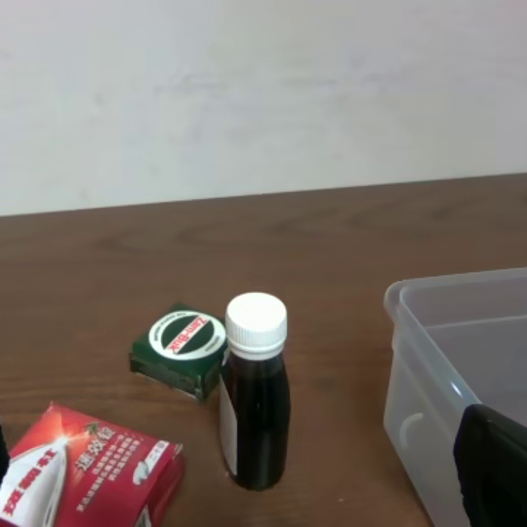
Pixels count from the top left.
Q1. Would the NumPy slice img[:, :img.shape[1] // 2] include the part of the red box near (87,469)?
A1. yes

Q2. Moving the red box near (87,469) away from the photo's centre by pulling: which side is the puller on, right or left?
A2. left

